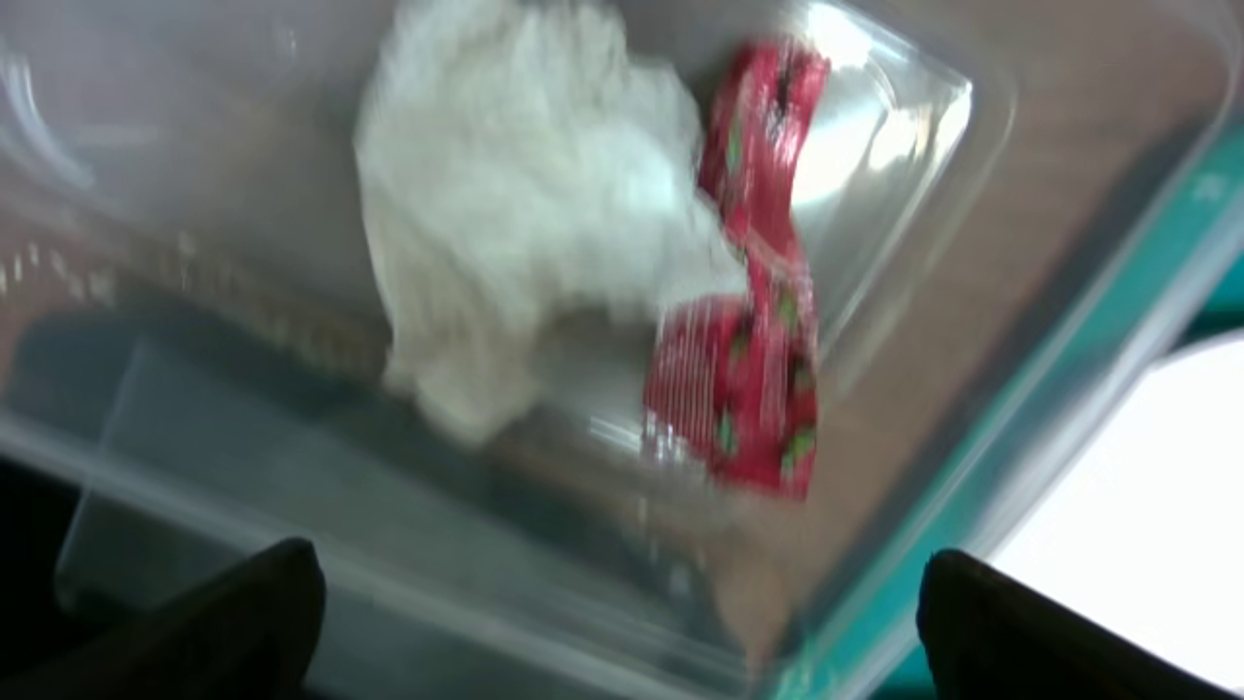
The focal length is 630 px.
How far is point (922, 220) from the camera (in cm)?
21.2
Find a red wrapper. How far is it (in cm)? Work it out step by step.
Position in the image: (731, 376)
Endpoints: (728, 481), (742, 53)
Span in pixels = sqrt((742 - 728)**2 + (481 - 53)**2) = 428 px
Real span ~ 13.2 cm
Depth = focal length * real span / span in pixels = 630 * 13.2 / 428 = 19.4 cm
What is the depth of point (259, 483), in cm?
25.5
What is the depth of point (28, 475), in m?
0.251
